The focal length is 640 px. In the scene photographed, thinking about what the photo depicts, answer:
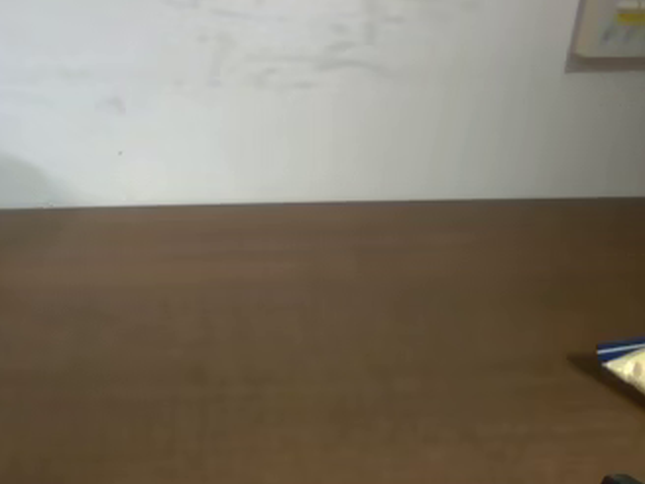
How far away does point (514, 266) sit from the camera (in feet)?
1.78

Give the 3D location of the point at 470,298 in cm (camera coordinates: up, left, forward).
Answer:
(-4.3, -11.2, 49.1)

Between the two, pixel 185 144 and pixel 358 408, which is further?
pixel 185 144

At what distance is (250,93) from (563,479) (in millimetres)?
411

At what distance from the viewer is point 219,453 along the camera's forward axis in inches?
13.03

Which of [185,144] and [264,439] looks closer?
[264,439]

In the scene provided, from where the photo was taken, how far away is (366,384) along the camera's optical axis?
0.39m

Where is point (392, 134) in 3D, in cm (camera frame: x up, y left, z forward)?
(10.3, -6.6, 62.7)

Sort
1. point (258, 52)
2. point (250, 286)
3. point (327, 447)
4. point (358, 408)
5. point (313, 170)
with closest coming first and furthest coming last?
1. point (327, 447)
2. point (358, 408)
3. point (250, 286)
4. point (258, 52)
5. point (313, 170)

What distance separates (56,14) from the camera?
533 millimetres

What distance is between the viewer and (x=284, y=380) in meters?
0.39

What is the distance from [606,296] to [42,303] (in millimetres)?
427

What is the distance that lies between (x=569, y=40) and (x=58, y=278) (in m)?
0.50

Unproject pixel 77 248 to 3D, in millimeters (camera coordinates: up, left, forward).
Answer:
(-6, 209, 532)

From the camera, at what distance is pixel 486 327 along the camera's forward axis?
455mm

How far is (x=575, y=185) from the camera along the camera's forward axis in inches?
26.79

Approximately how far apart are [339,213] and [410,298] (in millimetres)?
162

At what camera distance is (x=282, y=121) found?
604 mm

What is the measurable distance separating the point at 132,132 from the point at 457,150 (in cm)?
31.4

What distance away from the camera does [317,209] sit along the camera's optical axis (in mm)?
627

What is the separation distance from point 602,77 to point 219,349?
0.46 m

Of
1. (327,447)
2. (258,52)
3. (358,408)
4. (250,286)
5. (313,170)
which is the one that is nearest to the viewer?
(327,447)

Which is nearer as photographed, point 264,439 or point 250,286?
point 264,439
